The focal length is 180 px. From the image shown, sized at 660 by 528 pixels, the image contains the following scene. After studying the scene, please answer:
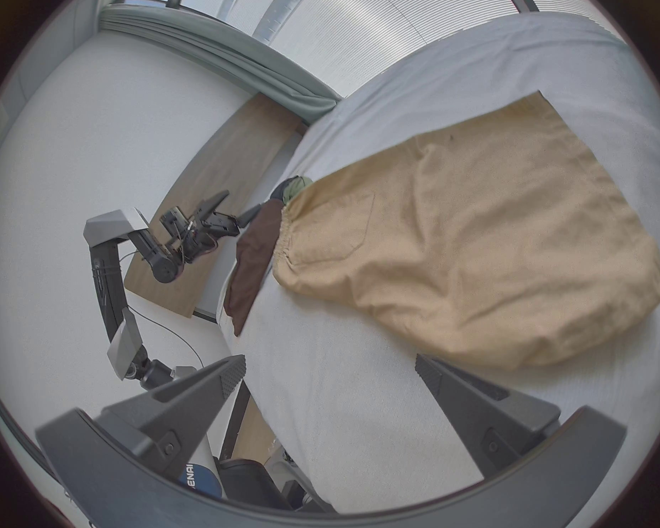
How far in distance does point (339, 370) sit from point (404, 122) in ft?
1.414

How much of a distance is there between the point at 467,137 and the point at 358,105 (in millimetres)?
632

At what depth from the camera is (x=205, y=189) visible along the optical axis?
2.727ft

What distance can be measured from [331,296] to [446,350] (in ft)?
0.446

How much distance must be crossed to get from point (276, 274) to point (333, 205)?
15.6 centimetres

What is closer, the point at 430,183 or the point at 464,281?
the point at 464,281

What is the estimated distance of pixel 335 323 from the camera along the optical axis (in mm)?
220

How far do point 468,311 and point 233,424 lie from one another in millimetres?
1560

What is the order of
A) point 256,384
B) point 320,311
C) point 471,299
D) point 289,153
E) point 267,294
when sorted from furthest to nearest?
point 289,153, point 267,294, point 256,384, point 320,311, point 471,299

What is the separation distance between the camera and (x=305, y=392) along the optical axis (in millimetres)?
202

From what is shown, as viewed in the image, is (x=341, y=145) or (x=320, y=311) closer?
(x=320, y=311)

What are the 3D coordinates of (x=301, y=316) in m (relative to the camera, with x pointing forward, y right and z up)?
(0.278, -0.044, -0.080)

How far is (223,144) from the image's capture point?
0.877m

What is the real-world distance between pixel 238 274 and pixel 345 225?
0.420 meters

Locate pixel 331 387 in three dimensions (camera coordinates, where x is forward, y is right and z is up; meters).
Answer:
(0.180, 0.002, -0.135)

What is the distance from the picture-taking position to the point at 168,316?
0.719 meters

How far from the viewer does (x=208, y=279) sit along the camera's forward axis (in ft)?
2.799

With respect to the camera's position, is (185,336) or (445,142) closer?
(445,142)

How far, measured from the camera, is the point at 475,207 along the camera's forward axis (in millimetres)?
143

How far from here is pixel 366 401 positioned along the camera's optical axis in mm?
145

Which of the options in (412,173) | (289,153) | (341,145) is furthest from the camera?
(289,153)

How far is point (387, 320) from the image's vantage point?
15.1 cm

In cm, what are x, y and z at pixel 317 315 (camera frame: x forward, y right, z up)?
(25.1, -1.7, -7.2)
